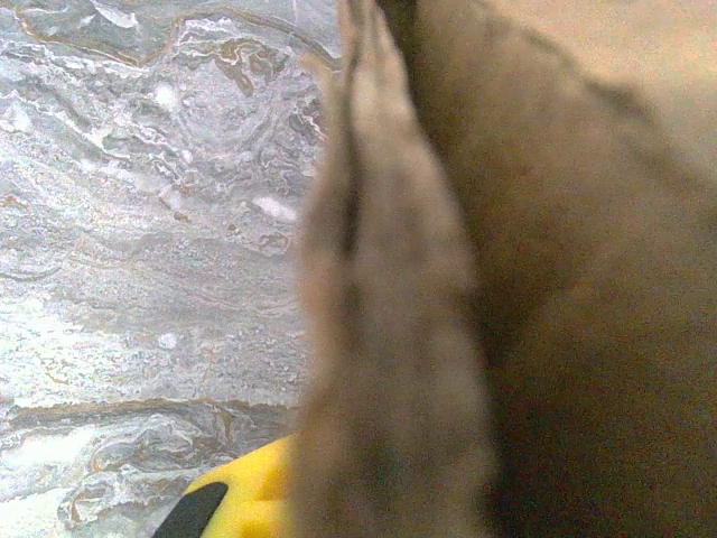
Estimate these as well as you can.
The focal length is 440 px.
As seen in the photo, which lies farther from the camera: the spot at (49, 452) or the spot at (139, 27)? The spot at (139, 27) is the more distant one.
As seen in the photo, which lies farther from the camera: the spot at (127, 472) or the spot at (226, 196)? The spot at (226, 196) is the more distant one.
Can you tell how far the spot at (119, 295) is from the camera? I need it in metres. Somewhere near 0.275 m.
the depth at the spot at (193, 433)? I need it in metres. Close to 0.270 m.
camera to the spot at (201, 224) distance pls
I need it in metres. Close to 0.298 m.
